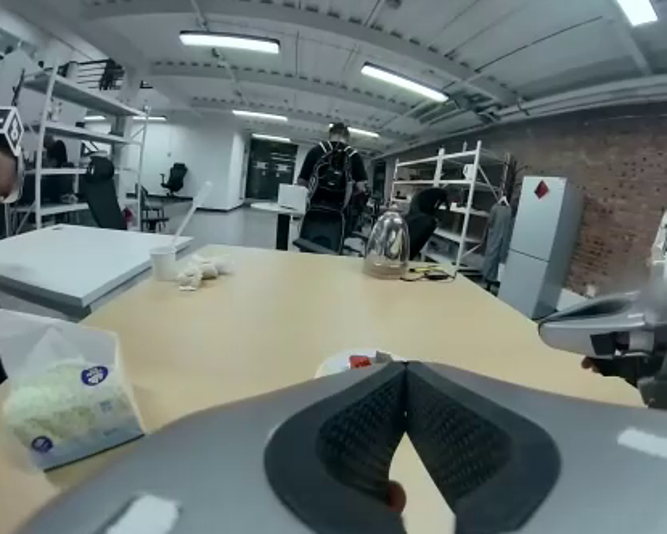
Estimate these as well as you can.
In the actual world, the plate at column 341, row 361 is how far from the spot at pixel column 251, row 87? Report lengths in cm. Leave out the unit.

536

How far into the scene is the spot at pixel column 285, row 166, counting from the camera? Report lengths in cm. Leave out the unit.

521

